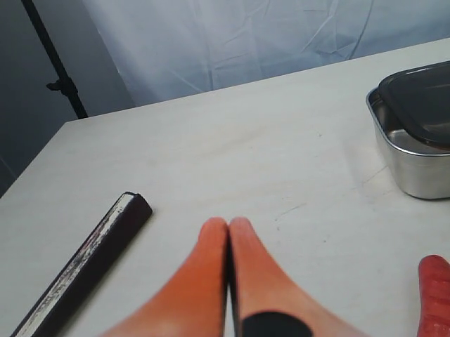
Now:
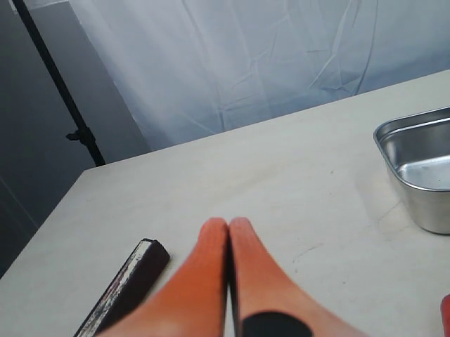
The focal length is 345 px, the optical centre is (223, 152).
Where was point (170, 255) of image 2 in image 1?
[153, 209]
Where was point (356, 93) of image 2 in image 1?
[350, 58]
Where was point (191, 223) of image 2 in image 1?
[175, 179]
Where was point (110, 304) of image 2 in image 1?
[90, 253]
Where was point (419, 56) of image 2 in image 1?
[417, 23]
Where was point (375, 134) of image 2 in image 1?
[367, 98]
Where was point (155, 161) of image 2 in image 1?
[140, 117]
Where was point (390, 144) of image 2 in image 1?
[381, 109]
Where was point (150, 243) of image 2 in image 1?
[132, 197]
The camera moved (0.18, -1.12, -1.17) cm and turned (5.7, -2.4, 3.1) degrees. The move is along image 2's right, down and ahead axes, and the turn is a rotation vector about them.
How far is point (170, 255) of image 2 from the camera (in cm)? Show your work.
In image 1: (153, 209)
Lens distortion: small
Corrected for the turn = (153, 209) rotated by (-5.7, 2.4, -3.1) degrees = (171, 248)
Disparity in y = 248 − 255 = -7 px, too small to triangulate
Depth ≈ 43.5 cm
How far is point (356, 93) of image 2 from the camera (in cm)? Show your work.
In image 1: (350, 58)
Lens distortion: small
Corrected for the turn = (350, 58) rotated by (-5.7, 2.4, -3.1) degrees = (359, 86)
Disparity in y = 86 − 93 = -7 px, too small to triangulate
Depth ≈ 73.8 cm
